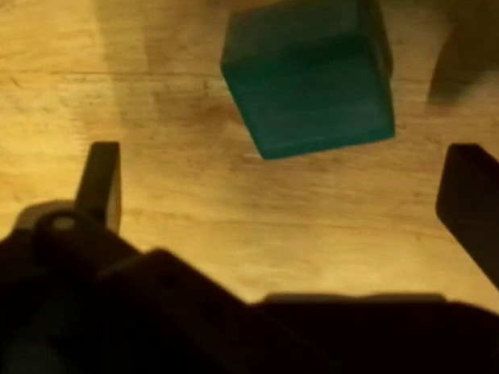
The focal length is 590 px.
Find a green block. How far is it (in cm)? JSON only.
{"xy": [308, 56], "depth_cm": 14.4}
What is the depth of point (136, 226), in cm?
25.6
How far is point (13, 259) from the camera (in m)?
0.111
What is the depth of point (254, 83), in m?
0.152
